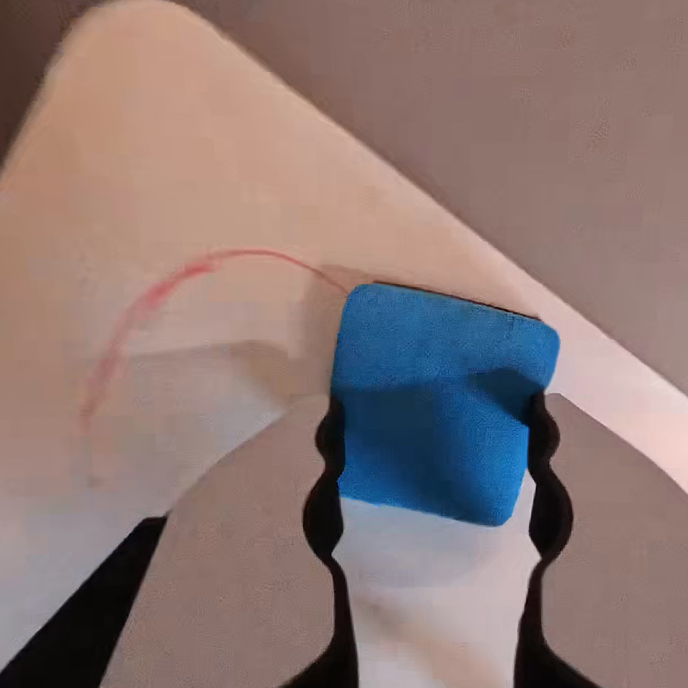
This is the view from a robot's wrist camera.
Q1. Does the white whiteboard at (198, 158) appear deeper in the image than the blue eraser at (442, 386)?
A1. Yes

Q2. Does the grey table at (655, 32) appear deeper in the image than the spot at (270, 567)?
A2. Yes

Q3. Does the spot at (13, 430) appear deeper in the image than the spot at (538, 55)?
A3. Yes

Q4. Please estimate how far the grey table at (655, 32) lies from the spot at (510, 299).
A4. Roughly 0.067 m in a straight line.

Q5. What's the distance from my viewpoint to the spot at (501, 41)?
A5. The spot at (501, 41) sits about 0.149 m away.

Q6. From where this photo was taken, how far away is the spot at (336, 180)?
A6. Looks like 0.158 m.

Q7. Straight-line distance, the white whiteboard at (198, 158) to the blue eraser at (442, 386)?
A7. approx 0.080 m

